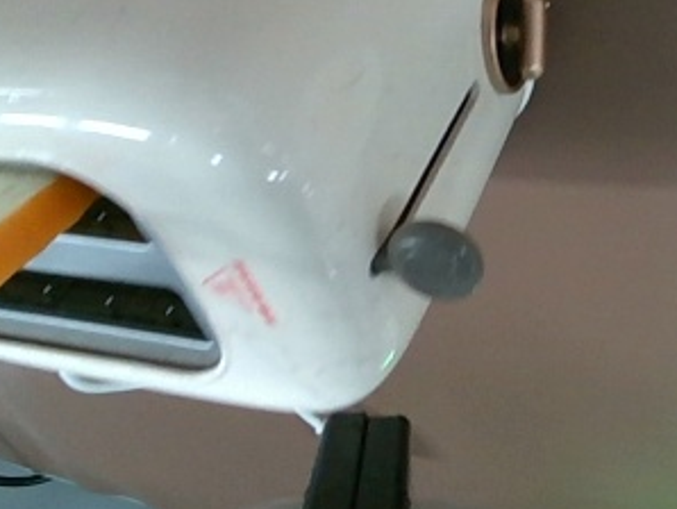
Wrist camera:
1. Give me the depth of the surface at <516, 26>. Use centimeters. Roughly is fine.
28 centimeters
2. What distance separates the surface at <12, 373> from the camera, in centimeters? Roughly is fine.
83 centimeters
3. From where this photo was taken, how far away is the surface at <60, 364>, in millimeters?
319 millimeters
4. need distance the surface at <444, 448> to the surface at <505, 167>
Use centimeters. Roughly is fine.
27 centimeters
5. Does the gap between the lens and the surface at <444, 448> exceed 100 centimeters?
no
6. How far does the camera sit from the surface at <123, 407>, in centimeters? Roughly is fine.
78 centimeters
